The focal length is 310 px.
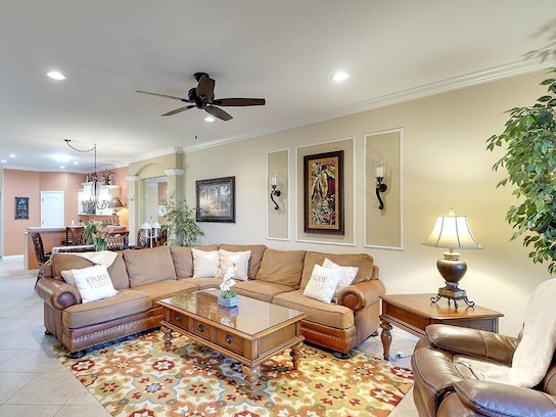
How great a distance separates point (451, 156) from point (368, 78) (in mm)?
1185

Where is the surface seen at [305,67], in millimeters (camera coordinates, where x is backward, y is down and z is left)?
(-2844, -1310, -251)

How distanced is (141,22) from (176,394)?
2.78 m

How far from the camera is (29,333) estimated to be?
3536mm

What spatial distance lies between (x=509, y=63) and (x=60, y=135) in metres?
6.38

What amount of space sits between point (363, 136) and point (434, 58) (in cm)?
126

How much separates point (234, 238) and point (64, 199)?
732 cm

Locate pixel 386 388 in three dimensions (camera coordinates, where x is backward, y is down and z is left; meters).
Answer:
(-2.52, 1.48, -0.89)

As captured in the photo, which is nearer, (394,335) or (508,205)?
(508,205)

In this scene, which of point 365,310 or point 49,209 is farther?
point 49,209

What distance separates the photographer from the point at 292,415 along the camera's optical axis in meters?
2.18

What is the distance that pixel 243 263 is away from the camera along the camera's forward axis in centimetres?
448

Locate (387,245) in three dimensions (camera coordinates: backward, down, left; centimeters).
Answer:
(-365, 44, -130)

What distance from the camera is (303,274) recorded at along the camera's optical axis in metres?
4.02

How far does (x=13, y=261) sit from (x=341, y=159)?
9.74 metres

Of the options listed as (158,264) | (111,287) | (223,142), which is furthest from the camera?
(223,142)

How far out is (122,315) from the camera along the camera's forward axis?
10.8ft

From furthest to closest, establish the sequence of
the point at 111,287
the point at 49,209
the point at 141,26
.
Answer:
1. the point at 49,209
2. the point at 111,287
3. the point at 141,26

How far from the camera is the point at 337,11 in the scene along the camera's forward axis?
2035mm

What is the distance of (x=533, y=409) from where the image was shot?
1.27 metres

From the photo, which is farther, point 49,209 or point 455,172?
point 49,209

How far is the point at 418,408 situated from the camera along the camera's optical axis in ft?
6.25

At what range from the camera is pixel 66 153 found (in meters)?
6.99
